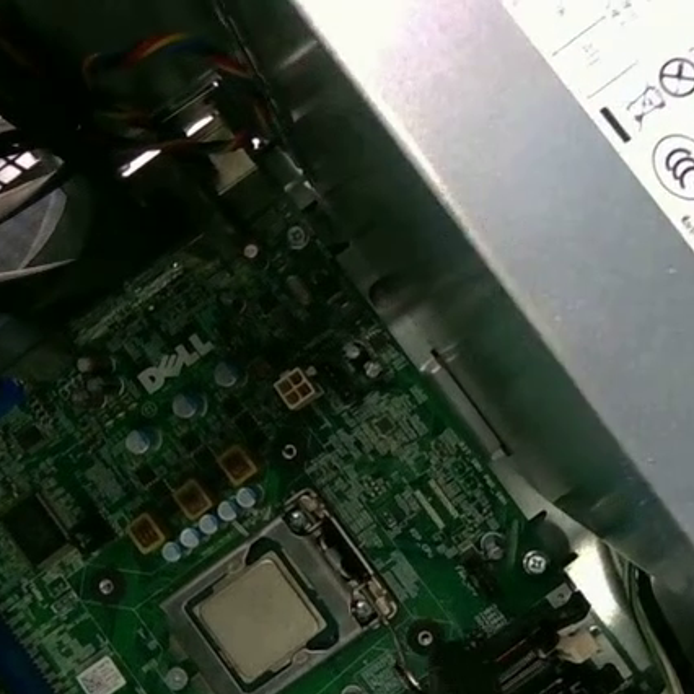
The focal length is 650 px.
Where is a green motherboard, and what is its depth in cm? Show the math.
Location: (238, 411)
Endpoints: (36, 660), (423, 381)
Size in pixels = √((423 − 36)² + (660 − 381)²) = 477 px
Real size ≈ 15.8 cm
Depth = focal length × real size ÷ size in pixels = 650 × 15.8 ÷ 477 = 21.5 cm
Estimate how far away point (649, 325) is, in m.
0.071
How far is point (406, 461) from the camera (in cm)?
21.3
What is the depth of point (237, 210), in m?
0.203
